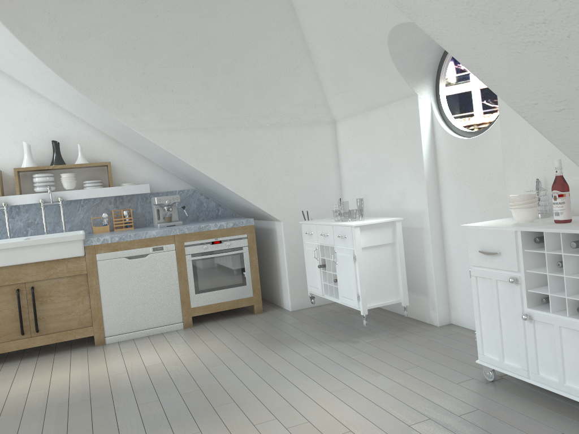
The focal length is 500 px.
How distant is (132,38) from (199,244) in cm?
198

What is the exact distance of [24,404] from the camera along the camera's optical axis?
10.7 feet

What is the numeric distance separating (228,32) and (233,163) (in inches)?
50.6

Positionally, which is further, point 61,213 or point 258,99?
point 61,213

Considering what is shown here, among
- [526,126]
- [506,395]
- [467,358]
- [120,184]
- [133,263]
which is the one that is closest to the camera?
[506,395]

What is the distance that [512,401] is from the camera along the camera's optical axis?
263 centimetres

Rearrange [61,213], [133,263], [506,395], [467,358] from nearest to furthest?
[506,395] < [467,358] < [133,263] < [61,213]

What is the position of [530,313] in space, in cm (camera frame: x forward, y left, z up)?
(255, -123, -57)

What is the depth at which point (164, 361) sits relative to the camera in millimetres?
3856

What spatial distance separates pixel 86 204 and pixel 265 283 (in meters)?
2.11

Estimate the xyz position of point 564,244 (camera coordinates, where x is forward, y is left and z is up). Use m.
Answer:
(2.37, -1.30, -0.20)

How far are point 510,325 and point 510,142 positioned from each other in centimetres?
118

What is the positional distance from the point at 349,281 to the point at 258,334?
0.97 meters

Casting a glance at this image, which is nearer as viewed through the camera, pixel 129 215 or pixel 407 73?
pixel 407 73

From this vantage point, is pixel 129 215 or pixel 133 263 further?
pixel 129 215

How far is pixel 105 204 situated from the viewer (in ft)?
17.6

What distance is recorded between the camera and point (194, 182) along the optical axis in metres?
5.47

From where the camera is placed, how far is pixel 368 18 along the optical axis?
355 cm

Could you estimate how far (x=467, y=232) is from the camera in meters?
2.90

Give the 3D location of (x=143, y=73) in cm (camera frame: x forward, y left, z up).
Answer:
(415, 121, 106)

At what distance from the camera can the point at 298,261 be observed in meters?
5.07

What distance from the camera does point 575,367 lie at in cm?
236

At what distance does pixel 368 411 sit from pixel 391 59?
2.49 m
